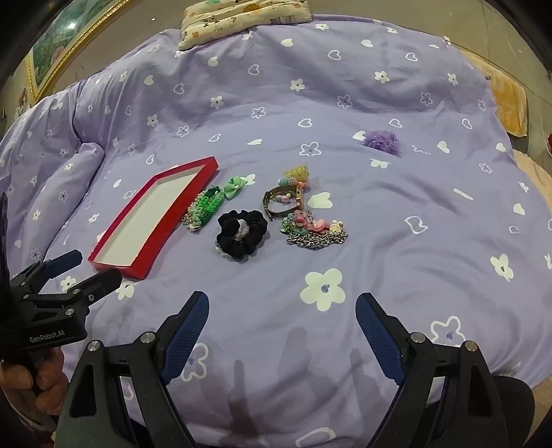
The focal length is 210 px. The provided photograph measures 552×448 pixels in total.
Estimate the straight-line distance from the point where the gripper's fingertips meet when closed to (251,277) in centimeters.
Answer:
9.2

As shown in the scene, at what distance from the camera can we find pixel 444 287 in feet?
0.527

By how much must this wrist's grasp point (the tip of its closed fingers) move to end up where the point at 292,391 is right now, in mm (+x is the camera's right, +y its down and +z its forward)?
(8, 83, 2)

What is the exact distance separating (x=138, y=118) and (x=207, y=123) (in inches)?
11.09

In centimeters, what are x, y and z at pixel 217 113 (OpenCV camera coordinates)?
(-18.7, -36.8, 53.9)

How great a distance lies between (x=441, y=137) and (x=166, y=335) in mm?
643

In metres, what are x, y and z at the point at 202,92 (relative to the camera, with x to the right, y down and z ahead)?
(-0.237, -0.438, 0.506)

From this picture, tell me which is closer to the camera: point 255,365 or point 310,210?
point 255,365

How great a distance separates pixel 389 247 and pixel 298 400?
17.6 centimetres

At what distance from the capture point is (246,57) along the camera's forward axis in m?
0.462

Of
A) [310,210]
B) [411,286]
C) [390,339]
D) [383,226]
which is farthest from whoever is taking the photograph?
[310,210]

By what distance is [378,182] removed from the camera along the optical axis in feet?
0.943

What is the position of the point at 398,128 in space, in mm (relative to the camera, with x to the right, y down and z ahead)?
(298, -274, 426)

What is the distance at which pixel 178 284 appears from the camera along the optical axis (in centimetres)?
22.2

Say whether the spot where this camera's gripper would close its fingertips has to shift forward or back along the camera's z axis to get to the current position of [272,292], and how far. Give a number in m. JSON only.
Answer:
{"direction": "forward", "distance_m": 0.066}

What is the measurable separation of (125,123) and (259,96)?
0.509m

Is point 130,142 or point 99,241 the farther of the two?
point 130,142

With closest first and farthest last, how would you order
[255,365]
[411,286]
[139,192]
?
[255,365] → [411,286] → [139,192]

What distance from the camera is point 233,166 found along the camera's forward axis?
16.11 inches

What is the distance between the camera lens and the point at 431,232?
21.2 centimetres

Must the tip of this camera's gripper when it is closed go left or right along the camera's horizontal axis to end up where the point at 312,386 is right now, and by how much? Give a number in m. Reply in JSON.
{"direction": "right", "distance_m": 0.023}

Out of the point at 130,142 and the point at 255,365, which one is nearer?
the point at 255,365

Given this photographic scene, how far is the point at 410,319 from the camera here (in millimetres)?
152

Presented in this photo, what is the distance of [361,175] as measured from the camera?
0.307 metres

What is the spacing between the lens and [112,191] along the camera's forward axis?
0.505m

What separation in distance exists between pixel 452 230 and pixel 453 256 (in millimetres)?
46

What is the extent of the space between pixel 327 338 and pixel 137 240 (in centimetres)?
35.3
